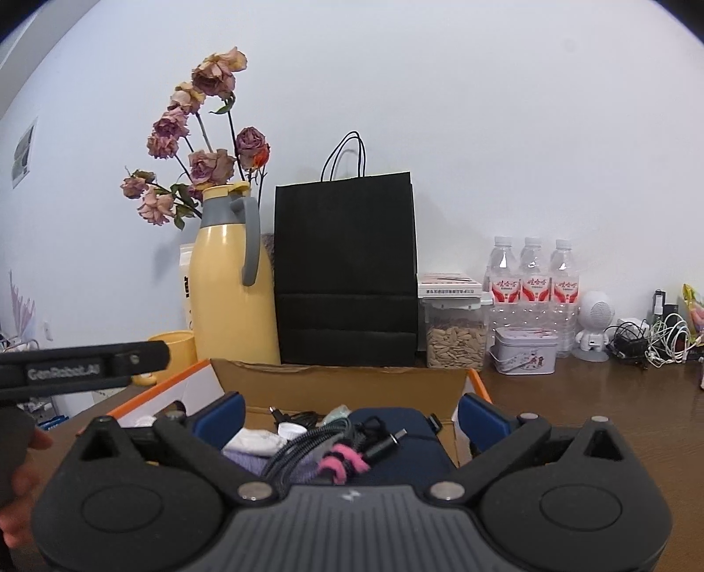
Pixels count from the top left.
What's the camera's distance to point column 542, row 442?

The depth is 75 millimeters.

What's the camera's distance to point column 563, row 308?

The depth is 522 millimeters.

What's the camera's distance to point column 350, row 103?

The depth is 588 millimeters.

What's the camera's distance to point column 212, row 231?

The depth is 452 millimeters.

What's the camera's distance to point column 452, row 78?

The depth is 525 millimeters.

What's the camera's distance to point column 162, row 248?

The depth is 773 millimeters.

